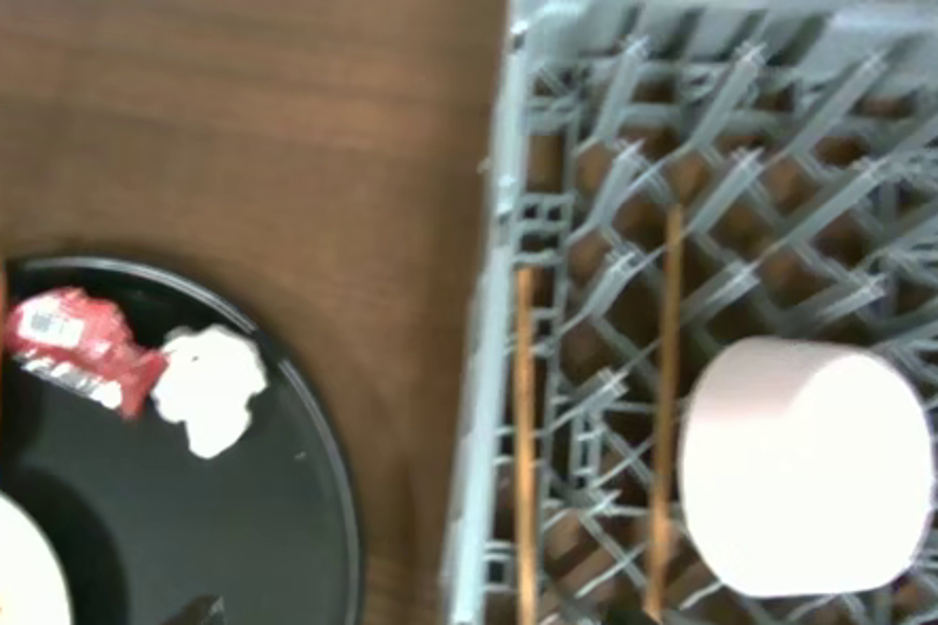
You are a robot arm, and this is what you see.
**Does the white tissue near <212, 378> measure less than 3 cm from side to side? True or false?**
false

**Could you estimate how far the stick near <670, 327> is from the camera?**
37.6 cm, roughly.

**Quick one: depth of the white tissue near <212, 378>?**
The camera is 38.6 cm from the white tissue near <212, 378>.

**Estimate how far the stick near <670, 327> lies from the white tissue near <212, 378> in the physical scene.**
About 25.5 cm apart.

